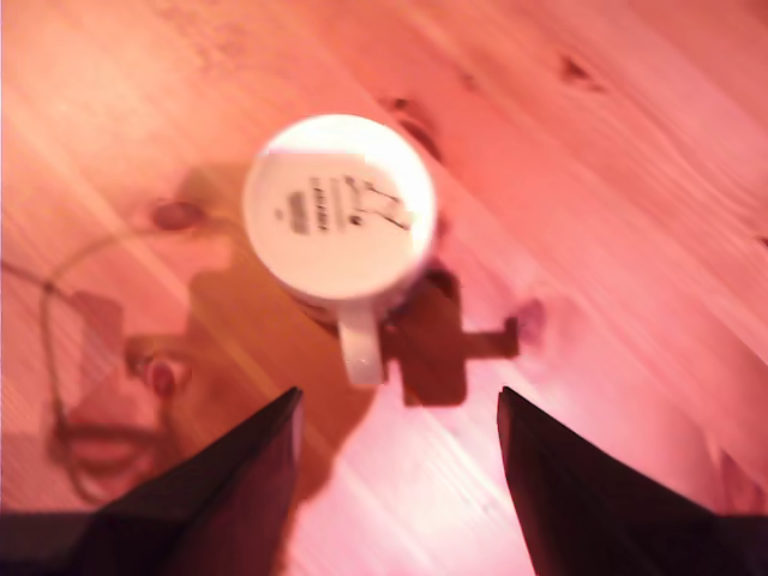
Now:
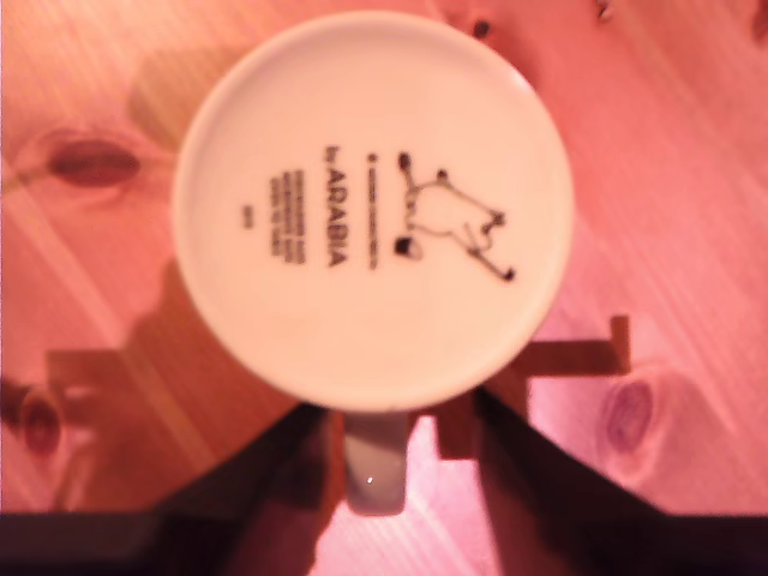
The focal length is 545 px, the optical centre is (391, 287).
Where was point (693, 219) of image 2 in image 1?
[547, 193]
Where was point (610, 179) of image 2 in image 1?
[492, 177]
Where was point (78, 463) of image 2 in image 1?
[187, 400]
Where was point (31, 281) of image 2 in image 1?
[147, 291]
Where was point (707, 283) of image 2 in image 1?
[563, 231]
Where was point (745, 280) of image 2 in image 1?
[587, 225]
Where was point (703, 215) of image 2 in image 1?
[553, 190]
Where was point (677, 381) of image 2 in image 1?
[556, 293]
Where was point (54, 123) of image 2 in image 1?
[151, 195]
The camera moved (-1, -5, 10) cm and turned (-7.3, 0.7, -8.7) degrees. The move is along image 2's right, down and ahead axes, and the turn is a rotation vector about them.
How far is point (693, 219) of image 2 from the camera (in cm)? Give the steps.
Same point in image 1: (547, 193)
Lens distortion: small
With the camera's turn undone = (547, 193) rotated by (7.3, -0.7, 8.7) degrees = (562, 145)
Shift in x = 562 - 693 = -131 px
Pixels from centre = 562 - 391 = 171 px
Depth = (focal length × move right - pixels from centre × move ahead) / shift = (545 × (-1) - 171 × 10) / (-131) = (-545 - 1710) / (-131) = -2255 / (-131) = 17.2 cm
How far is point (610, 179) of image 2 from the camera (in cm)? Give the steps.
Same point in image 1: (492, 177)
Lens distortion: small
With the camera's turn undone = (492, 177) rotated by (7.3, -0.7, 8.7) degrees = (510, 120)
Shift in x = 510 - 610 = -100 px
Pixels from centre = 510 - 391 = 119 px
Depth = (focal length × move right - pixels from centre × move ahead) / shift = (545 × (-1) - 119 × 10) / (-100) = (-545 - 1190) / (-100) = -1735 / (-100) = 17.4 cm
